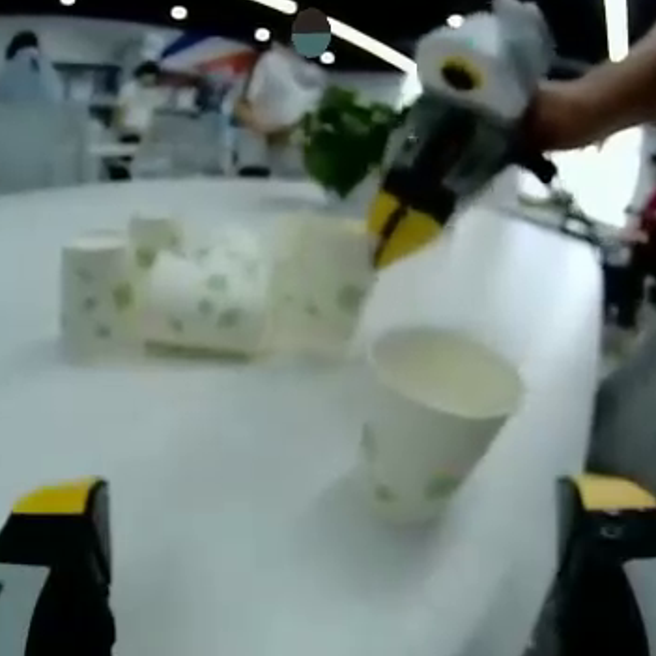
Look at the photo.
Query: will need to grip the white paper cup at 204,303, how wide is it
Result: 9.0 centimeters
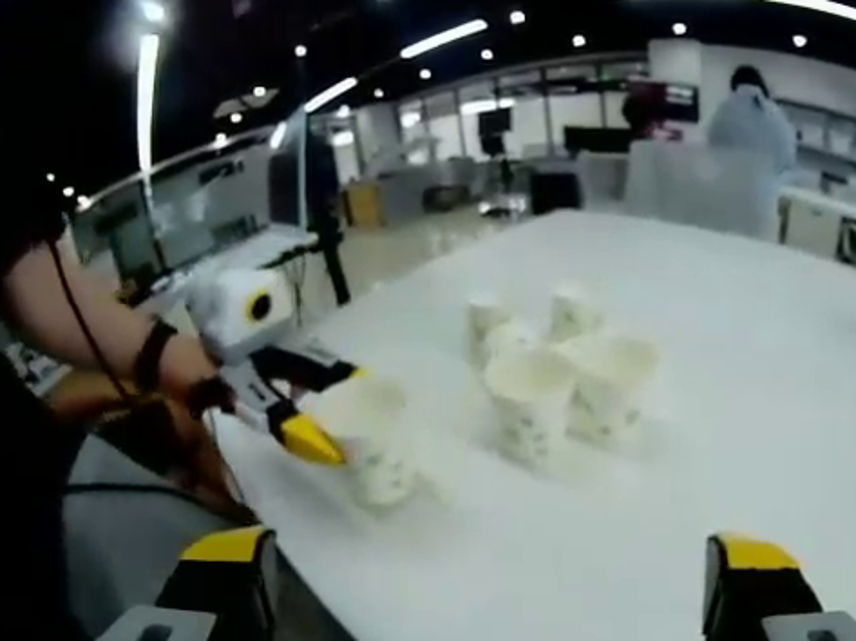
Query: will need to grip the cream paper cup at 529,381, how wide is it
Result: 5.6 centimeters
